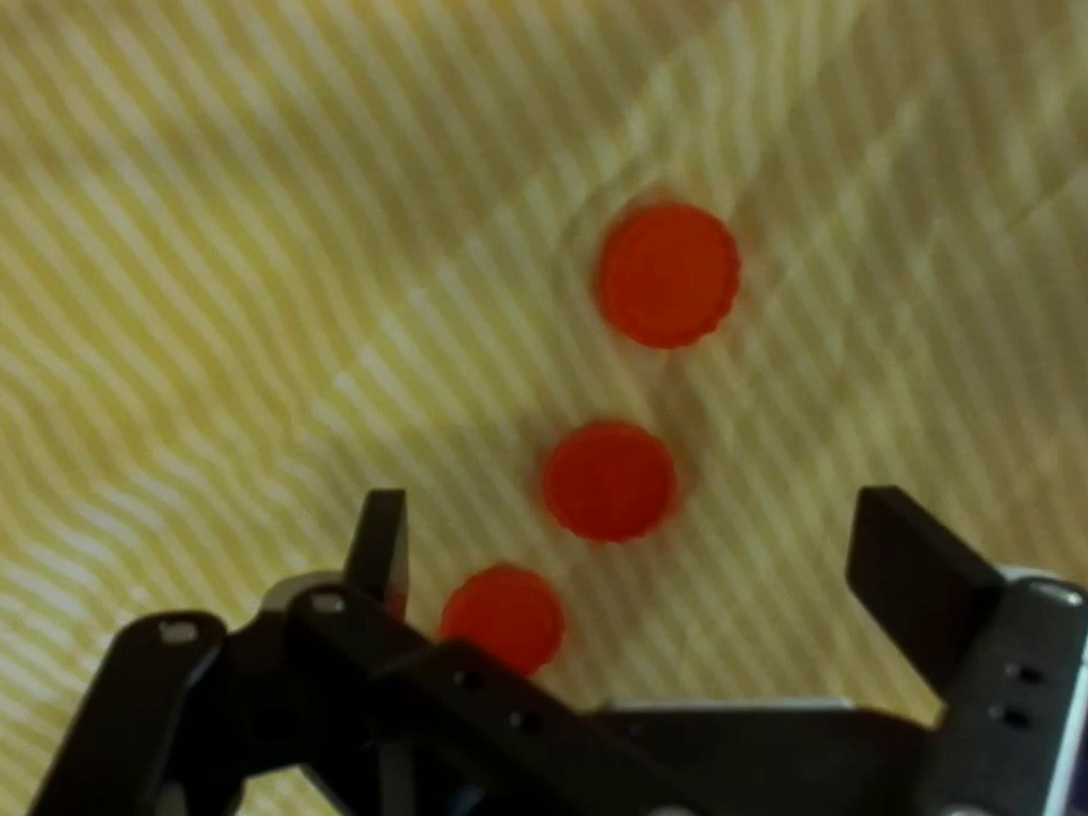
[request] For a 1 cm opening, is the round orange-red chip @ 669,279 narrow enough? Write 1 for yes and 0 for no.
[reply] 0
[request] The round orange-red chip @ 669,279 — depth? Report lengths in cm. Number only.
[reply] 17.9
